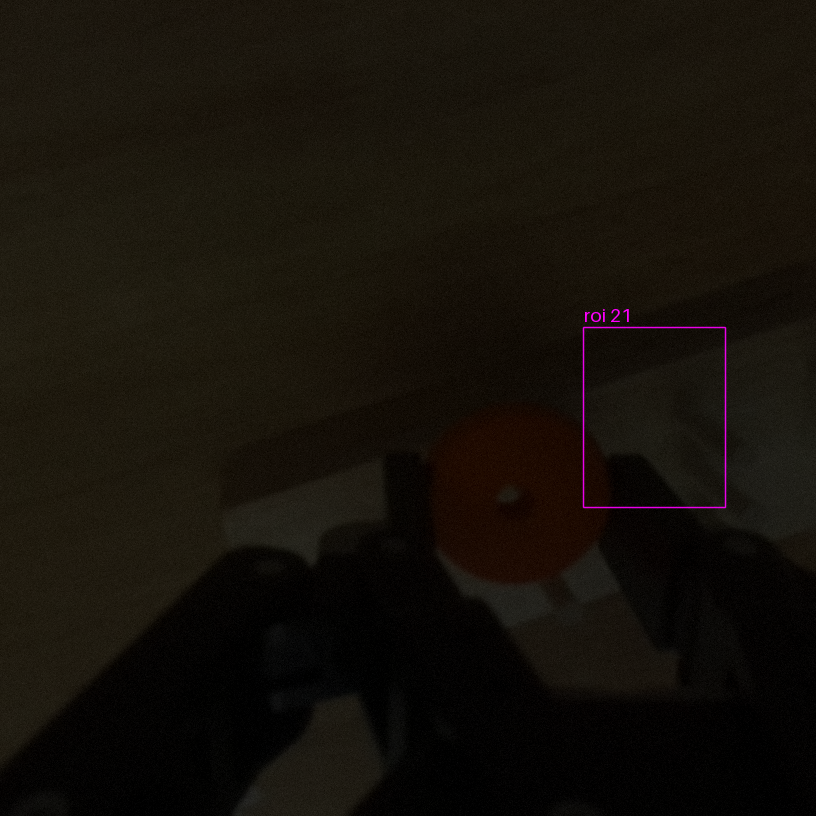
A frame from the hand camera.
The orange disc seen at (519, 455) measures 35 mm across.
